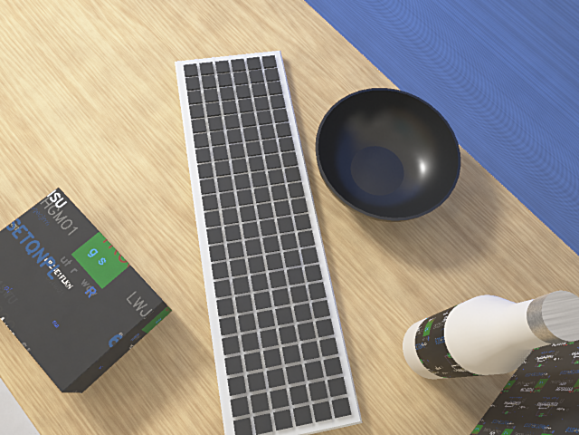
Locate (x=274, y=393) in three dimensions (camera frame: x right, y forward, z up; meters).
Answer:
(-0.014, 0.466, -0.168)

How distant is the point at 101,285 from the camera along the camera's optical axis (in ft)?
1.474

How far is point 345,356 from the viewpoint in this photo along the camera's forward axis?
486 millimetres

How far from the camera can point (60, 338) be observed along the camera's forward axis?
0.431m

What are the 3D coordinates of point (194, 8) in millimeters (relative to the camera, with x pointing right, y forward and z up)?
(-124, 632, 270)

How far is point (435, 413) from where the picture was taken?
0.487 m

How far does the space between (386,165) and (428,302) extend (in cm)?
16.3

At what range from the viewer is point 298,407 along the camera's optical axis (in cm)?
46.6

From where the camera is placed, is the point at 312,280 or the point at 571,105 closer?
the point at 312,280

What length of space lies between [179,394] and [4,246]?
0.707 feet

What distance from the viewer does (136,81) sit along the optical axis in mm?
589

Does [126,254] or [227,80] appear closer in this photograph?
[126,254]

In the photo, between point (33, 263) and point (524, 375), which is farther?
point (524, 375)

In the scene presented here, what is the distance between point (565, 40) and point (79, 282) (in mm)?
586

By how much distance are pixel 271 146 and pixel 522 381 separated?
0.353 m

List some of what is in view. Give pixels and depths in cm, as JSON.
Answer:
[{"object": "keyboard", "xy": [262, 252], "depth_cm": 51.5}, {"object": "box", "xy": [71, 294], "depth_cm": 44.4}]

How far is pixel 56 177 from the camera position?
540 mm

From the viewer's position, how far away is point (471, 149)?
80.7cm
